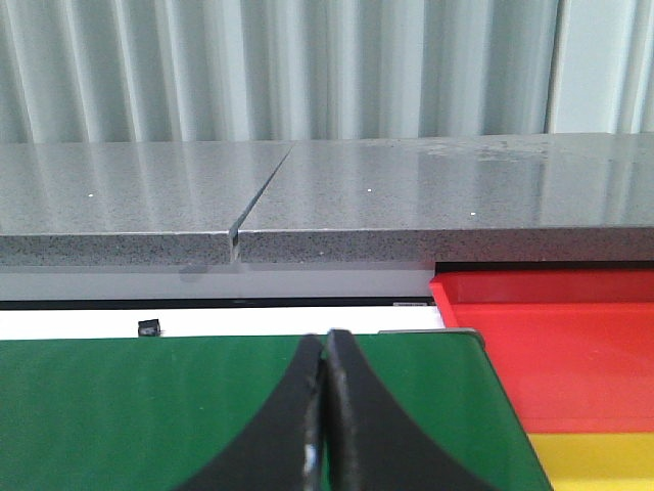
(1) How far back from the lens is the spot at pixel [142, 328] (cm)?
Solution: I'd say 51.4 cm.
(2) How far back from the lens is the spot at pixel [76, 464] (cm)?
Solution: I'd say 27.2 cm.
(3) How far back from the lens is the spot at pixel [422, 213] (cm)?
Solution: I'd say 57.6 cm.
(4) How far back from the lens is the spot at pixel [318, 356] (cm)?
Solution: I'd say 9.9 cm.
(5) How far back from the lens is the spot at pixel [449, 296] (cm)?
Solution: I'd say 55.7 cm.
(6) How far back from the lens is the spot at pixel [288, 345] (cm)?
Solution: I'd say 37.2 cm.
